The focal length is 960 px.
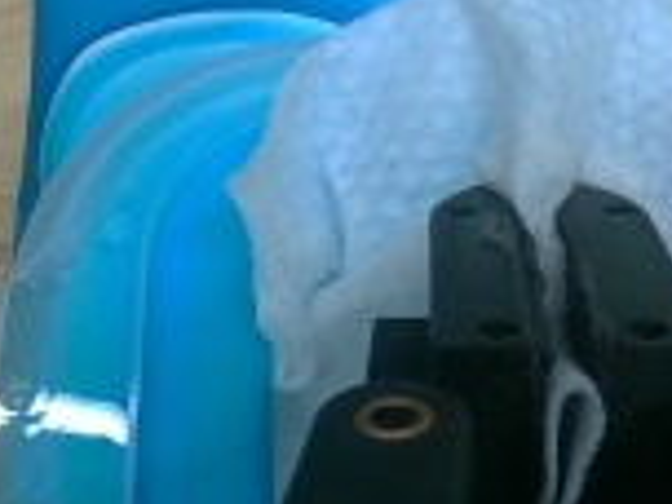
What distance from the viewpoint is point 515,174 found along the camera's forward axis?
0.103 m

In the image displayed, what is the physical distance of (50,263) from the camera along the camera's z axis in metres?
0.132

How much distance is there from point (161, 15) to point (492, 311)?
94mm

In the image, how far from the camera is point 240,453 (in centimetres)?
11.3

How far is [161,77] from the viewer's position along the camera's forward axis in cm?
14.7

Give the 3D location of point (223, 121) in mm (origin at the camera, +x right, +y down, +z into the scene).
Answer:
(-16, -19, 142)

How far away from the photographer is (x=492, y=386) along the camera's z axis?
77 millimetres

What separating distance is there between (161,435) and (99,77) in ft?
0.191

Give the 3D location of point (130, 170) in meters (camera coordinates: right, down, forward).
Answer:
(-0.029, -0.012, 0.139)

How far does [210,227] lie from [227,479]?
3.5cm

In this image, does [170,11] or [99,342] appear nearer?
[99,342]

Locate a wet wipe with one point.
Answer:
(546, 103)

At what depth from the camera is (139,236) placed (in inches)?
5.27

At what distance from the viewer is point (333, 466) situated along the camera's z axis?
0.217ft

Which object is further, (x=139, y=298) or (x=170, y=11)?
(x=170, y=11)

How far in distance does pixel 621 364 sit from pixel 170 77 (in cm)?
9.5

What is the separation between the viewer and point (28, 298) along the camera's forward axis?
5.13 inches

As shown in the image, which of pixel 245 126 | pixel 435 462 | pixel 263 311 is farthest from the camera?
pixel 245 126
